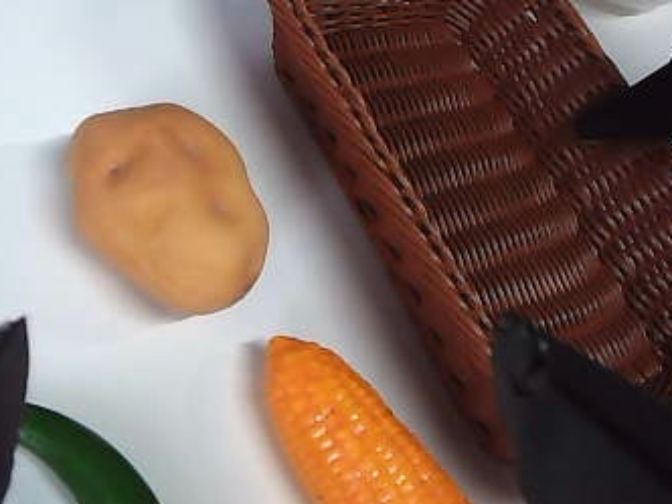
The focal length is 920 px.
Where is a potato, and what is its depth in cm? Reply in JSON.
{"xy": [162, 197], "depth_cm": 33.1}
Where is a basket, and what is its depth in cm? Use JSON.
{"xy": [438, 61], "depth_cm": 51.2}
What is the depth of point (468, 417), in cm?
38.3
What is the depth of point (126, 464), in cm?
31.3
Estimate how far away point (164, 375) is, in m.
0.361
